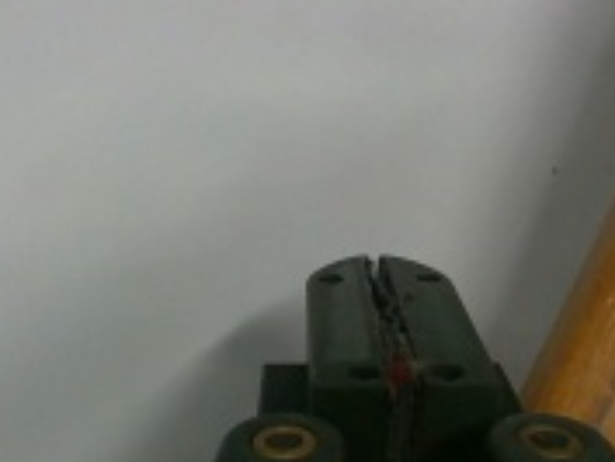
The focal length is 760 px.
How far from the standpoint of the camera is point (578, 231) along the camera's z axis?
129 mm

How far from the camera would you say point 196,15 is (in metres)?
0.149

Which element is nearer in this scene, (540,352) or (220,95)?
(540,352)

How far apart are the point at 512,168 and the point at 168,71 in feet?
0.213

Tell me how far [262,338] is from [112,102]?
0.053 metres

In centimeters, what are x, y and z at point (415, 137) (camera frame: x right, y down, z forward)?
(1.9, -1.7, 13.7)

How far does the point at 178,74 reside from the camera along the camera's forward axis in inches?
5.59

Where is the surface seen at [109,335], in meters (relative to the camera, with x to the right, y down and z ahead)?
(-0.031, 0.016, 0.117)

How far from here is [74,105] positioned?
138 mm

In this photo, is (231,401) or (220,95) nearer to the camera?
(231,401)

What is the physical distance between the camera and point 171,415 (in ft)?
0.364

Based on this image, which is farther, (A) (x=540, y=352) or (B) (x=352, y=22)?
(B) (x=352, y=22)

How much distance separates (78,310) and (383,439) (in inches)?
2.40

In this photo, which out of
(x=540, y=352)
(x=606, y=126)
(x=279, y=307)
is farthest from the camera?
(x=606, y=126)

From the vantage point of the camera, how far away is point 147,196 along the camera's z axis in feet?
0.424

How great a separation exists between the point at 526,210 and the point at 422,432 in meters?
0.065

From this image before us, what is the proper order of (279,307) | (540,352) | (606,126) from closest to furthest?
(540,352) < (279,307) < (606,126)

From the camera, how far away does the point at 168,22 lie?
0.148 meters

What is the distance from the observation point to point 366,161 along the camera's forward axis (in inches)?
5.29

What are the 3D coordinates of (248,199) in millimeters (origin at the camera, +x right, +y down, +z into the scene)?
(-10, -5, 130)

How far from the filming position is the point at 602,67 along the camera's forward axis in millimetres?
147

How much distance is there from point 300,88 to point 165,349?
55 mm

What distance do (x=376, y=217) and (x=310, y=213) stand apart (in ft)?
0.037
